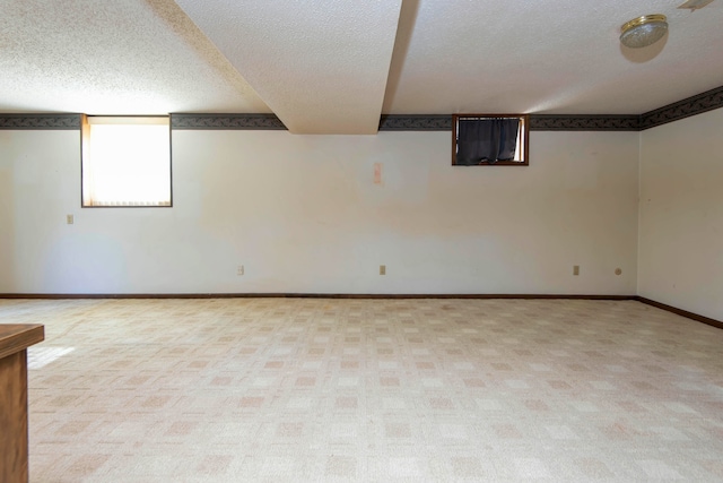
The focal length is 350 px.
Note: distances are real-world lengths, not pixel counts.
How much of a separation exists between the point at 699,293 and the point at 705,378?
6.39 ft

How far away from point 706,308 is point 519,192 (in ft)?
7.40

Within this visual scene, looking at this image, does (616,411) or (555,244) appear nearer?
(616,411)

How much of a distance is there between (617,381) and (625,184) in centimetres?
334

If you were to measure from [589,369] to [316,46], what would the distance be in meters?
2.88

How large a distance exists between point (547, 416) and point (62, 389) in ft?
9.56

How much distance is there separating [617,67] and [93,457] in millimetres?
4506

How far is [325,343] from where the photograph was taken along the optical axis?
305 cm

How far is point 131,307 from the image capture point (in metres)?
4.26

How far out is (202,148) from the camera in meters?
4.63

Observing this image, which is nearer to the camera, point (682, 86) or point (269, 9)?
point (269, 9)

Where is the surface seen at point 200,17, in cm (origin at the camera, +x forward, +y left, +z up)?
(188, 86, 119)

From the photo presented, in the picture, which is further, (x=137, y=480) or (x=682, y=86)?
(x=682, y=86)

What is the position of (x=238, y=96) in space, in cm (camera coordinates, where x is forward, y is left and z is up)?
(391, 136, 160)

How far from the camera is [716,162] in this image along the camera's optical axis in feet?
11.9

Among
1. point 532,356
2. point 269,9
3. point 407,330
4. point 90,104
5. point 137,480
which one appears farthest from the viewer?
point 90,104

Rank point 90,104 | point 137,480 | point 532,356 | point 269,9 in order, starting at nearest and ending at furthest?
1. point 137,480
2. point 269,9
3. point 532,356
4. point 90,104

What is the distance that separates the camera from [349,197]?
184 inches

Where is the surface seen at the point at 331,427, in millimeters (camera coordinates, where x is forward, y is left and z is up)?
(1838, 156, -967)

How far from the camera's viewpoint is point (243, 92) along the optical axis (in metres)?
3.76

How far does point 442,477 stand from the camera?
1482 millimetres

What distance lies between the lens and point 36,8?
2246mm

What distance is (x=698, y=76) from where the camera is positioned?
328cm
